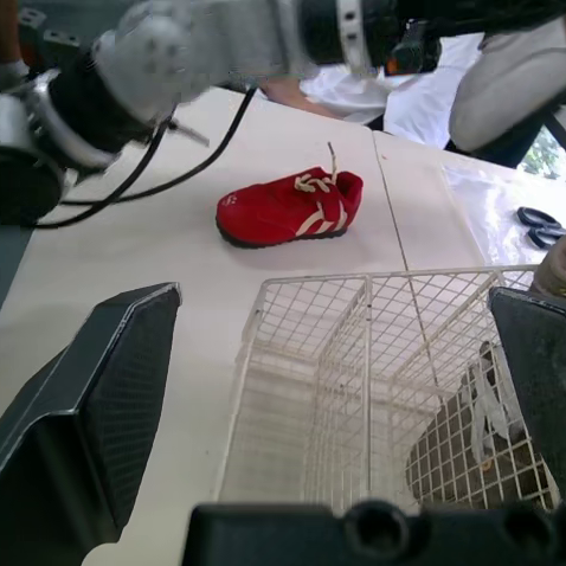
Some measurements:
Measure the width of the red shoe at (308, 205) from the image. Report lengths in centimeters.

~6 centimeters

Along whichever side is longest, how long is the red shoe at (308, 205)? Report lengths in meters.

~0.15 meters

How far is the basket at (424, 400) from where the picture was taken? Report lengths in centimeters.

~39 centimeters

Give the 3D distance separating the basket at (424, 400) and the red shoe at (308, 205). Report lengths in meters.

~0.21 meters

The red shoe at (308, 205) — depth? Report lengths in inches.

~18 inches

